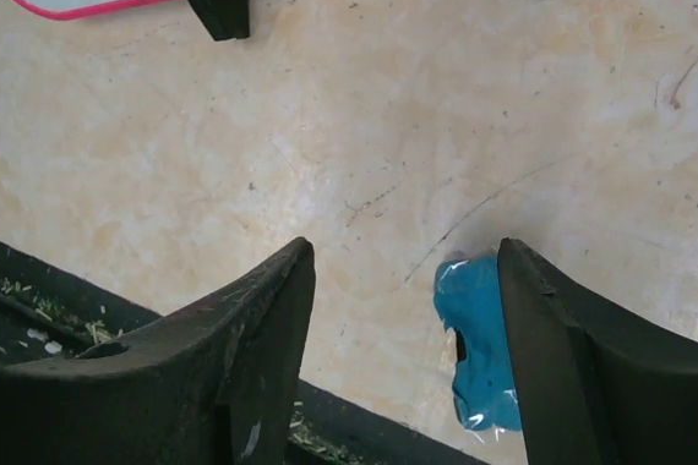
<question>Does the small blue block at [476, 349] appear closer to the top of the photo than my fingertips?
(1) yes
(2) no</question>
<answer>2</answer>
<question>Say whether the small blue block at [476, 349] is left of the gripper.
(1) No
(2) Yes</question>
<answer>1</answer>
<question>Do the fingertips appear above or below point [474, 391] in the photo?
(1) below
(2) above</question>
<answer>2</answer>
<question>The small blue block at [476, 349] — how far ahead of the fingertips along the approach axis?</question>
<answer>0.7 cm</answer>
